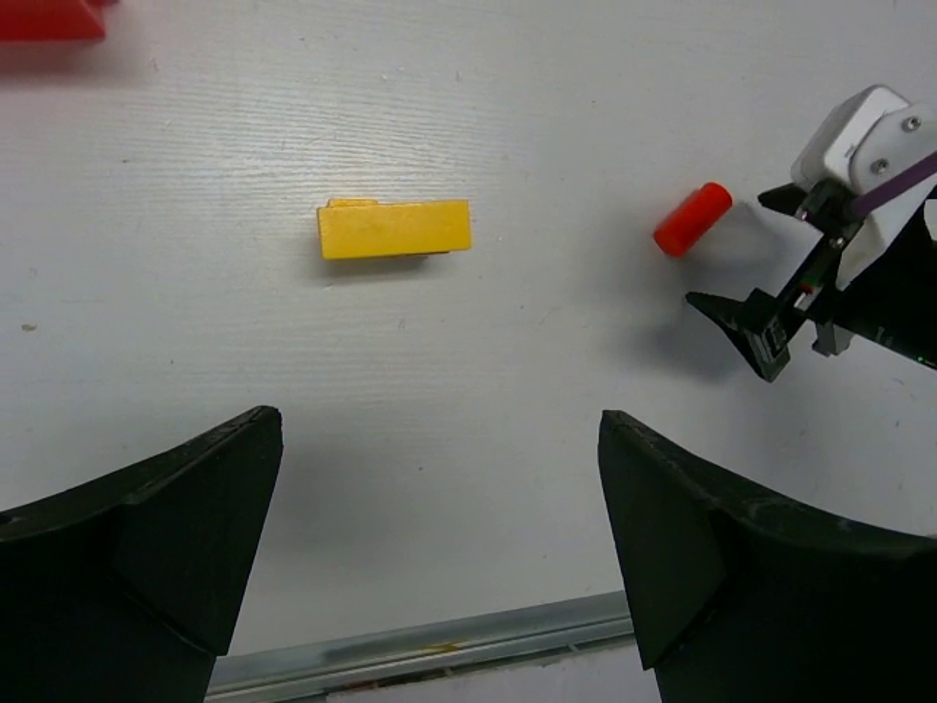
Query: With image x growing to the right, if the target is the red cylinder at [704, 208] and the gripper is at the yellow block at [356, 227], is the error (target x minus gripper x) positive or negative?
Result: positive
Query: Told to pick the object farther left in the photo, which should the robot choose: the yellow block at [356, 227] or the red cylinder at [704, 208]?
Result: the yellow block
